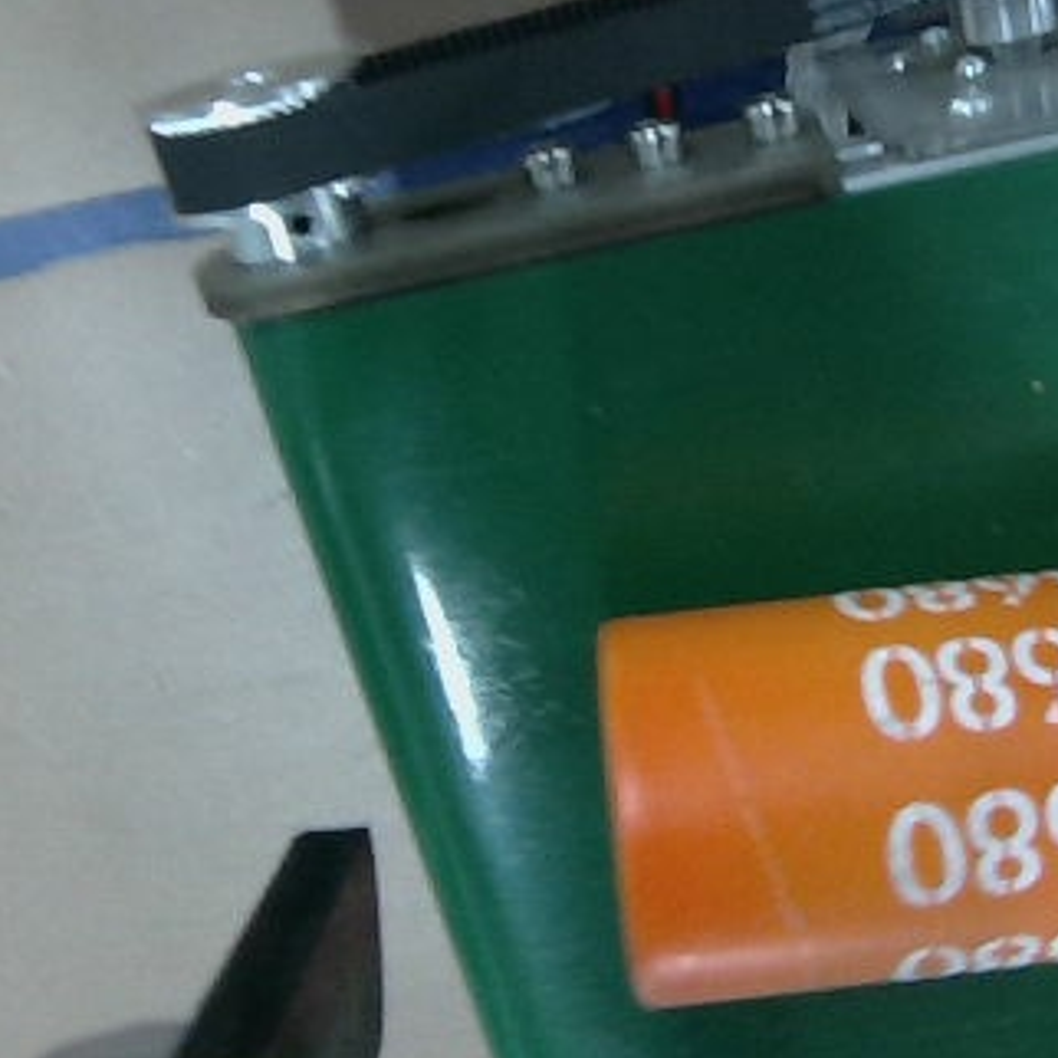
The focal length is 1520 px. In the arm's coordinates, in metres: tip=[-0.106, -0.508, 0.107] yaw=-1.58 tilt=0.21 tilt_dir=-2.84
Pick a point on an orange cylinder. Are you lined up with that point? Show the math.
Orange cylinder: pixel (924, 780)
Spot straight below the gripper: (807, 746)
Error right in the image ≈ 0.013 m
Error up in the image ≈ -0.004 m
Image right, in the arm's axes = (cos(yaw), sin(yaw)) = (cos(-1.58), sin(-1.58)) = (-0.009, -1.000)
Image up, in the arm's axes = (-sin(yaw), cos(yaw)) = (1.000, -0.009)
Move = error right · image right + error up · image up = 0.013 · (-0.009, -1.000) + (-0.004) · (1.000, -0.009) = (-0.004, -0.013) m
Target = tip + move = (-0.106, -0.508) + (-0.004, -0.013) = (-0.110, -0.521) m
Distance to move = √((-0.004)² + (-0.013)²) = 0.014 m
Lined up (within 0.02 m)? 0.014 < 0.02, so yes
